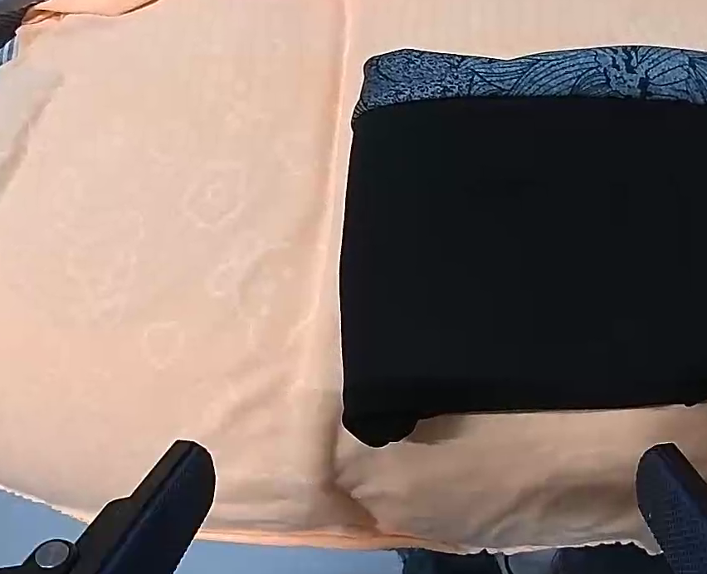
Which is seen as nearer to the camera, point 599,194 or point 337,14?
point 599,194

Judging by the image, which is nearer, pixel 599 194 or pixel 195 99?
pixel 599 194

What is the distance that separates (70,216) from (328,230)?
0.222 meters

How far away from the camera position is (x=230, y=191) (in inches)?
14.18

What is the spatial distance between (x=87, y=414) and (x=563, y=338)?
33.4 cm

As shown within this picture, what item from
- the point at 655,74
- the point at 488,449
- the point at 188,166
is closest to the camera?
the point at 655,74

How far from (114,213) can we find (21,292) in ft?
0.374

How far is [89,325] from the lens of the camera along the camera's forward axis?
0.356 meters

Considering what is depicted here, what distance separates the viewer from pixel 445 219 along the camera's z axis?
248 millimetres

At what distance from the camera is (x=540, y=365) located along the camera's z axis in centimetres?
22.9

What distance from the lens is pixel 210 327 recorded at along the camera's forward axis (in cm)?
34.0

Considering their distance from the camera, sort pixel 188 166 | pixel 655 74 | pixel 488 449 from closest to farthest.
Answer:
pixel 655 74 < pixel 488 449 < pixel 188 166

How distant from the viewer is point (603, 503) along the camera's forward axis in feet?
0.935

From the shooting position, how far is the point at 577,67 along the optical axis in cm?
23.3

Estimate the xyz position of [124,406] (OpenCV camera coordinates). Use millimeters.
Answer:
(-169, 85, 342)

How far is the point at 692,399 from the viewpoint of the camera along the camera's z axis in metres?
0.217

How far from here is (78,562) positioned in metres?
0.068

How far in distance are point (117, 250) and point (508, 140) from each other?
28.8cm

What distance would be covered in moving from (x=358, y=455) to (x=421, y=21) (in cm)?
33.6

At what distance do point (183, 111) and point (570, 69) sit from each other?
29.2 cm

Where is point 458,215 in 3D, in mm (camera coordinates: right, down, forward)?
(51, -35, 247)

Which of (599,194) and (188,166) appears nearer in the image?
(599,194)

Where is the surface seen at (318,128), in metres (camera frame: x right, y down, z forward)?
(-0.028, -0.118, 0.371)
